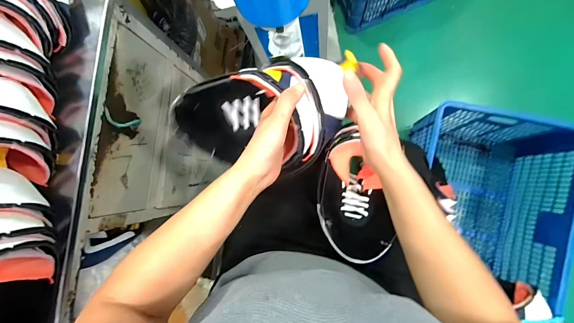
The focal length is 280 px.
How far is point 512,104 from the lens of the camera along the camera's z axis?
5.065 feet

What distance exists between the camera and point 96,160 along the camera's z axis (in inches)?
17.55

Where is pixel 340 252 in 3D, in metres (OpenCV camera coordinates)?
(0.085, 0.145, 0.444)

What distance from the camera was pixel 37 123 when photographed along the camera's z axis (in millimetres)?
358

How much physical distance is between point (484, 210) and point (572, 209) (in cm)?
29.3

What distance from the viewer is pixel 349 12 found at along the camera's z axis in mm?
1049

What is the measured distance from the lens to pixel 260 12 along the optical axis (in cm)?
31.8

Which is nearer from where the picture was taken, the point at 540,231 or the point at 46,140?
the point at 46,140

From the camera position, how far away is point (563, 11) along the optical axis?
3.918 ft

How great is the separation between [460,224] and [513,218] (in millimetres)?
161

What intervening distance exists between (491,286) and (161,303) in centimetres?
35.6

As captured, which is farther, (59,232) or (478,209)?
(478,209)

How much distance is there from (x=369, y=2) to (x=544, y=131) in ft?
2.31

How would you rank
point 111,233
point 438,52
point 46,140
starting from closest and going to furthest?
point 46,140 < point 111,233 < point 438,52

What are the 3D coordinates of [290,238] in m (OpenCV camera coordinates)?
(0.007, 0.131, 0.479)

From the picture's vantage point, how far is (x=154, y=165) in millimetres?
599

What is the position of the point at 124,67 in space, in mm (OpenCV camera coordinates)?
(-285, -165, 483)

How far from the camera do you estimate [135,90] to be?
0.51 meters

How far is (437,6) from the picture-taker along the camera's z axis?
1262mm

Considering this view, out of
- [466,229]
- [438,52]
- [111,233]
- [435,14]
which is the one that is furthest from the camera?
[438,52]

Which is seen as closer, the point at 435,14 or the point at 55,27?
the point at 55,27

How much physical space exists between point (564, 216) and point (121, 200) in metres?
1.11

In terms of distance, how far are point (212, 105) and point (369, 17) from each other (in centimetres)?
92.1
